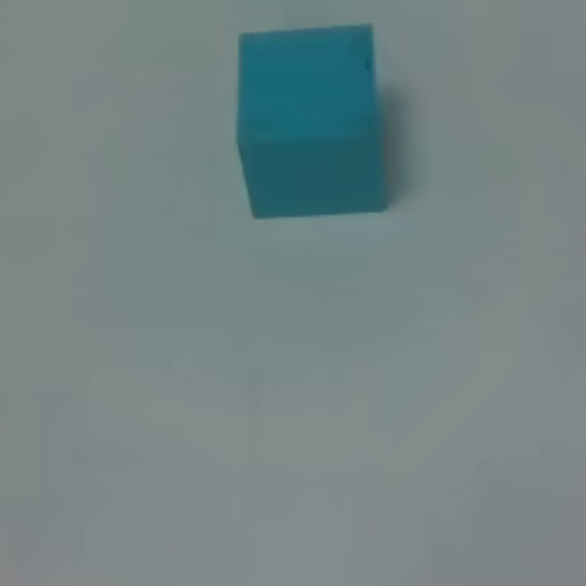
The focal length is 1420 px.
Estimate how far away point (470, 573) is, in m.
0.340
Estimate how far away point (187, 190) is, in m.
0.413
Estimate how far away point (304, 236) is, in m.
0.401
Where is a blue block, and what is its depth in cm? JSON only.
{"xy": [309, 134], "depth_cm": 37.4}
